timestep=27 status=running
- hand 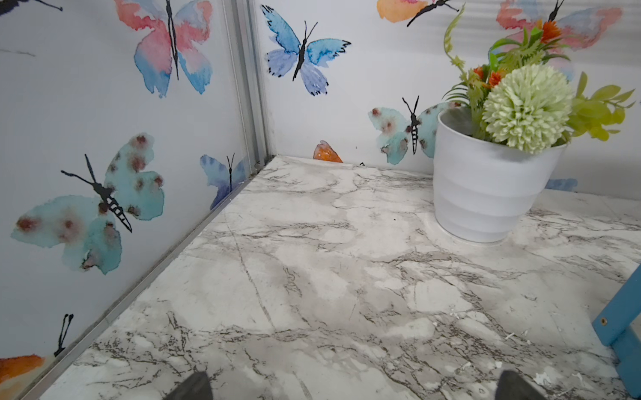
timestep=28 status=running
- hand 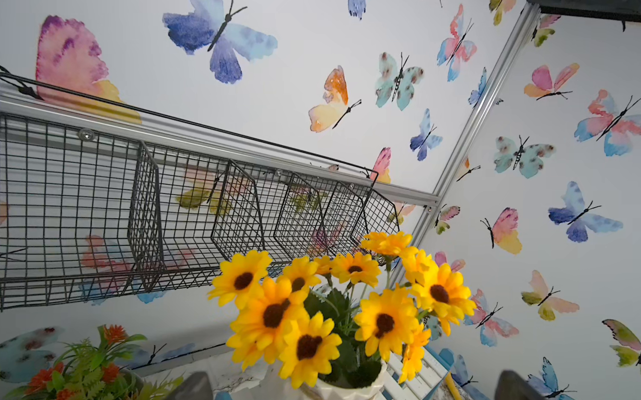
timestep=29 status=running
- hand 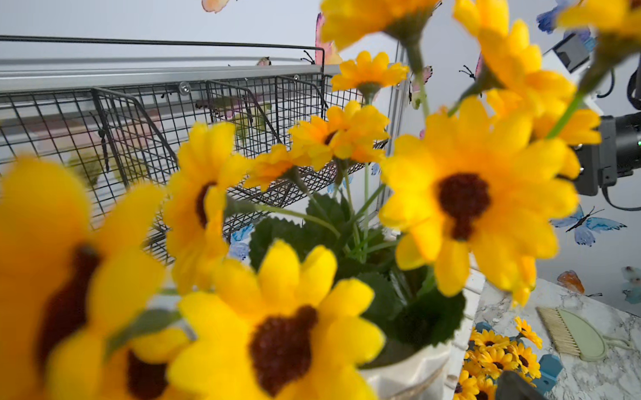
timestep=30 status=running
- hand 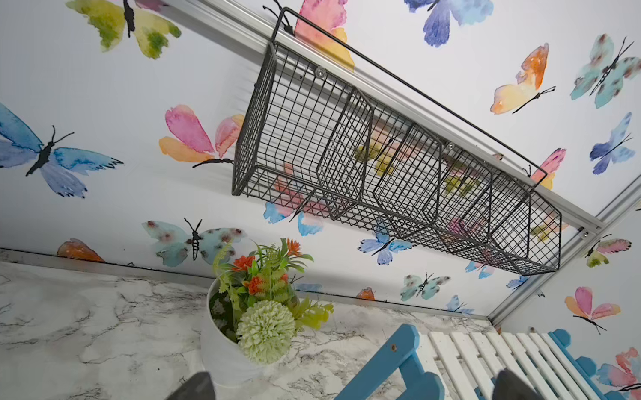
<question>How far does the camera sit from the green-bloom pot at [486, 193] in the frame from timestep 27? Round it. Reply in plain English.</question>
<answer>The camera is separated from the green-bloom pot at [486, 193] in the frame from timestep 27 by 27 cm.</answer>
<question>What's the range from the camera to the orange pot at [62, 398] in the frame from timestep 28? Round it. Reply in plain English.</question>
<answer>The orange pot at [62, 398] in the frame from timestep 28 has a depth from the camera of 31 cm.</answer>
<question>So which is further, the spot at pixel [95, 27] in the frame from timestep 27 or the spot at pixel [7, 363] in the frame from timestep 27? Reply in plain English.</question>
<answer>When the spot at pixel [95, 27] in the frame from timestep 27 and the spot at pixel [7, 363] in the frame from timestep 27 are compared by camera distance, the farther is the spot at pixel [95, 27] in the frame from timestep 27.</answer>
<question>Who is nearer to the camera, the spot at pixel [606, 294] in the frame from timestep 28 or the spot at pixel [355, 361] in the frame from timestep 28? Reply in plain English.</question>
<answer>The nearer to the camera, of the spot at pixel [606, 294] in the frame from timestep 28 and the spot at pixel [355, 361] in the frame from timestep 28, is the spot at pixel [355, 361] in the frame from timestep 28.</answer>
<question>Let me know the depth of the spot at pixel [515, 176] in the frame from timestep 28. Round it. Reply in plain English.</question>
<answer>From the lens, the spot at pixel [515, 176] in the frame from timestep 28 is about 76 cm away.</answer>
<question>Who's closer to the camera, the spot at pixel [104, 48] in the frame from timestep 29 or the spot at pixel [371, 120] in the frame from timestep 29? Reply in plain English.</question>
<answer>Of the spot at pixel [104, 48] in the frame from timestep 29 and the spot at pixel [371, 120] in the frame from timestep 29, the one in front from the camera's view is the spot at pixel [371, 120] in the frame from timestep 29.</answer>
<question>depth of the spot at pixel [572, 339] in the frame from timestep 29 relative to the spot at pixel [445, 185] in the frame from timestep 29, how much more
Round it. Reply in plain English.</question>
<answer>The camera's distance to the spot at pixel [572, 339] in the frame from timestep 29 is greater than its distance to the spot at pixel [445, 185] in the frame from timestep 29 by 44 cm.</answer>
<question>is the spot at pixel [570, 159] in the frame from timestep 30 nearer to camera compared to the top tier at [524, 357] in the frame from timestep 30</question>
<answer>no</answer>
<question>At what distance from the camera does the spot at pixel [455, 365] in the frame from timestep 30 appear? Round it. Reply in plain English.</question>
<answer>The depth at the spot at pixel [455, 365] in the frame from timestep 30 is 23 cm.</answer>
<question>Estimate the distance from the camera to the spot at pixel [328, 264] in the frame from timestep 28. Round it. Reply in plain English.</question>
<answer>Measured from the camera, the spot at pixel [328, 264] in the frame from timestep 28 is 24 cm away.</answer>
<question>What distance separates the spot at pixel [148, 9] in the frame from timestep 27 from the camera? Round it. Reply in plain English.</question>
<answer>The photo places the spot at pixel [148, 9] in the frame from timestep 27 at a depth of 36 cm.</answer>
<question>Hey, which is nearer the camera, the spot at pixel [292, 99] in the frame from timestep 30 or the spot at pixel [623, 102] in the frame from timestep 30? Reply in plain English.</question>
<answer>Measured from the camera, the closer of the spot at pixel [292, 99] in the frame from timestep 30 and the spot at pixel [623, 102] in the frame from timestep 30 is the spot at pixel [292, 99] in the frame from timestep 30.</answer>
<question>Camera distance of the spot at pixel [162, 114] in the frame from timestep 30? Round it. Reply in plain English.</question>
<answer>Relative to the camera, the spot at pixel [162, 114] in the frame from timestep 30 sits at a depth of 40 cm.</answer>
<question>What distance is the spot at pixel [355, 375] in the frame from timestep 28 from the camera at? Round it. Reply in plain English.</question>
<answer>Relative to the camera, the spot at pixel [355, 375] in the frame from timestep 28 sits at a depth of 20 cm.</answer>
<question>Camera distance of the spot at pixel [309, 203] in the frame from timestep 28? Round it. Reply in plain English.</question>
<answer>The spot at pixel [309, 203] in the frame from timestep 28 lies at roughly 60 cm from the camera.</answer>
